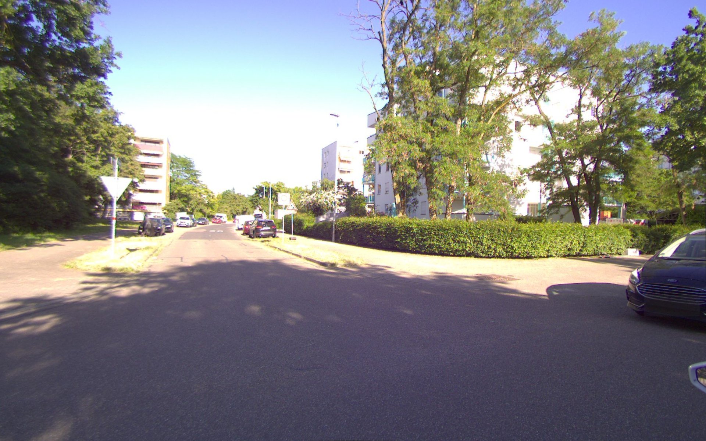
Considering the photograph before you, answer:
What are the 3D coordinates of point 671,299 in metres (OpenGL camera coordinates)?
(5.39, -1.25, -6.18)

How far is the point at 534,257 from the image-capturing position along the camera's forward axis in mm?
15155

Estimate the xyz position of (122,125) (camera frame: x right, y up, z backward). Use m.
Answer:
(-24.81, 10.04, -38.51)

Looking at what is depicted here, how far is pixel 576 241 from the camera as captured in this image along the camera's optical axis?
16.9m

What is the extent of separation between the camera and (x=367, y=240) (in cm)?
2094

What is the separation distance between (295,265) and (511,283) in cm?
684

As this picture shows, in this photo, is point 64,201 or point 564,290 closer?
point 564,290

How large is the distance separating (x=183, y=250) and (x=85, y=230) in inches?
538

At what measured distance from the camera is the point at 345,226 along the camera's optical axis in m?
23.5

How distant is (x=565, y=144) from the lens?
22.7m

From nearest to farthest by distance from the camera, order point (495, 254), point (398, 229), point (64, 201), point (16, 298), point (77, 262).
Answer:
point (16, 298)
point (77, 262)
point (495, 254)
point (398, 229)
point (64, 201)

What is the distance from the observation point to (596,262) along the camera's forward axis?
46.7 feet

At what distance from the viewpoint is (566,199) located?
25.6 metres

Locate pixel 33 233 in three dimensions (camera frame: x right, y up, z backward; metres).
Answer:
(-17.18, -0.55, -19.32)

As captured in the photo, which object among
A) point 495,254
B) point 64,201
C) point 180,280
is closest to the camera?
point 180,280

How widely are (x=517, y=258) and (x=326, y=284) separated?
383 inches

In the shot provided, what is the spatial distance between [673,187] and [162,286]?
3738 centimetres

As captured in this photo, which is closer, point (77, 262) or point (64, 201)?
point (77, 262)

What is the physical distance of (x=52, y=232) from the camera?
21.7 m

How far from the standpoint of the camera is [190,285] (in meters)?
8.25

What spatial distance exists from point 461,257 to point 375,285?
709cm

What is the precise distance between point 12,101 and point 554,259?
20.0m

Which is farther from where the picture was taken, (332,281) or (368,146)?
(368,146)
